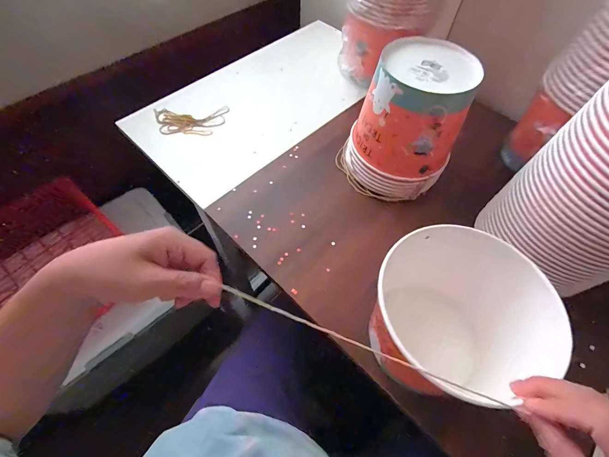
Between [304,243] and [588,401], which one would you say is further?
[304,243]

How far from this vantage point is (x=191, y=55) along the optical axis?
3.035 feet

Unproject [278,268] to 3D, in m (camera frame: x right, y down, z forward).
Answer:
(-0.038, 0.058, 0.431)

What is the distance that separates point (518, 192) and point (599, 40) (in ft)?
0.64

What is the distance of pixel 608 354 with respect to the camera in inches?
15.00

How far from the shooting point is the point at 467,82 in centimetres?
37.0

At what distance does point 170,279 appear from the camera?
0.784ft

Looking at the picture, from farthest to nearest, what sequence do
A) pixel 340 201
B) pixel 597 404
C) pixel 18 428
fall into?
pixel 340 201, pixel 18 428, pixel 597 404

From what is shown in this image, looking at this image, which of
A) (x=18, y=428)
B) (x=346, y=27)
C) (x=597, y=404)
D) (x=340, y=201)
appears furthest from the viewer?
(x=346, y=27)

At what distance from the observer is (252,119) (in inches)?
23.44

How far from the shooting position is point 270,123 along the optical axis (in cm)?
59.0

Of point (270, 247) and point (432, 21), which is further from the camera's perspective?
point (432, 21)

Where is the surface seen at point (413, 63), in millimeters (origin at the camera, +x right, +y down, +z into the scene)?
(146, -220, 399)

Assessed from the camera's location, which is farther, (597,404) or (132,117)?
(132,117)

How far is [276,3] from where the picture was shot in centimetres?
99.9

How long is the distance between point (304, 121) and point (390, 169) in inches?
8.97

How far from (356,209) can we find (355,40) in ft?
1.07

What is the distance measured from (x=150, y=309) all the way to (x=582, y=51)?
96.9 centimetres

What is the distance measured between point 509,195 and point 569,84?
0.17 m

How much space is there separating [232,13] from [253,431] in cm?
110.8

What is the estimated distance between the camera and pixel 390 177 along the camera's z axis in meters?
0.47

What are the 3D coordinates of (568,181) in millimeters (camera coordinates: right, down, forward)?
(304, -54, 343)

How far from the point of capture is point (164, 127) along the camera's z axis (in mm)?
573
